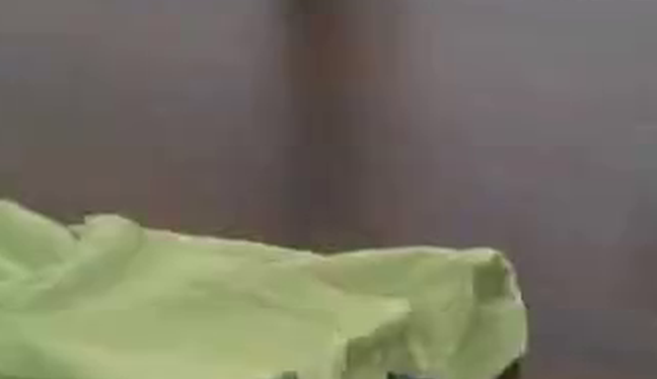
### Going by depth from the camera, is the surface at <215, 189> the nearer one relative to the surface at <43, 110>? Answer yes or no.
Yes.

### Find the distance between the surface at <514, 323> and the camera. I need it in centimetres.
Approx. 28 cm.

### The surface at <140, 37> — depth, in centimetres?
Approx. 54 cm.

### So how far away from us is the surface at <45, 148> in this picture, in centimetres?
Approx. 42 cm.

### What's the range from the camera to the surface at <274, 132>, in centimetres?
Approx. 42 cm.

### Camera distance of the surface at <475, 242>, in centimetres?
Approx. 35 cm.

